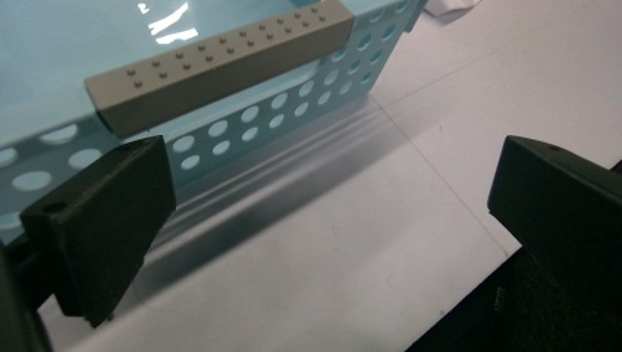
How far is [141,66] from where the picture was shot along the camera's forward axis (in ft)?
0.27

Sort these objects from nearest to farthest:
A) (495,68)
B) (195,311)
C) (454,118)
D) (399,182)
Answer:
1. (195,311)
2. (399,182)
3. (454,118)
4. (495,68)

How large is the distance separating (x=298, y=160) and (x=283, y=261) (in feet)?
0.18

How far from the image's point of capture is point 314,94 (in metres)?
0.15

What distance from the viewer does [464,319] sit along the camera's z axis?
146 mm

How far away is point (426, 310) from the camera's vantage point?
0.14 m

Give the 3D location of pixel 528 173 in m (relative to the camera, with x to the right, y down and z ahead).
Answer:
(0.052, -0.001, 0.076)

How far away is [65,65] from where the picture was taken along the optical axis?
175 millimetres

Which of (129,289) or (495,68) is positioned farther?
(495,68)

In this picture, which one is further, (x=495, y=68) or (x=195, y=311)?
(x=495, y=68)

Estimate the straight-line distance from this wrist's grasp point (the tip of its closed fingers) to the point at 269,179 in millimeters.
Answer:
62

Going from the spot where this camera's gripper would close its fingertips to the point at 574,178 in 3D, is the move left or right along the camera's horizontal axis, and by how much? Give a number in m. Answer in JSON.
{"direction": "right", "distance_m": 0.050}

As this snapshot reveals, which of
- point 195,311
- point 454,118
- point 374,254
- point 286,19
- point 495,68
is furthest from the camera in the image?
point 495,68

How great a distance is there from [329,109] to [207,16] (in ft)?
0.35

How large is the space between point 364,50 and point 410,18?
0.03 metres

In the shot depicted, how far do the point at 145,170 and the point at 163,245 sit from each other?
8.1 centimetres

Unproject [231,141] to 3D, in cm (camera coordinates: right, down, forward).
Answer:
(-3.6, -1.6, 14.5)

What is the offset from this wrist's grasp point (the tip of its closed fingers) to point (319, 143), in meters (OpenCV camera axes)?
(0.000, -0.014, 0.071)

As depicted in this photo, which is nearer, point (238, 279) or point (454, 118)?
point (238, 279)

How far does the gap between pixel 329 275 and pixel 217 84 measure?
0.10m

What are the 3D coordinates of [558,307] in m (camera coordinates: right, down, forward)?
(0.121, 0.064, 0.155)

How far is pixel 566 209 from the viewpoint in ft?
0.22

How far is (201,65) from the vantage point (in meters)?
0.08

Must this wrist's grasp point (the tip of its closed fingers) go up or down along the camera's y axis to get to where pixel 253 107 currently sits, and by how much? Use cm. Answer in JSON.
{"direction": "up", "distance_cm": 2.4}

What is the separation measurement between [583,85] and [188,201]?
283 millimetres

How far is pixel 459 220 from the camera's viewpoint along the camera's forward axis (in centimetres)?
16.9

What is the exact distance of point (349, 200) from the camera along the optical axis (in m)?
0.17
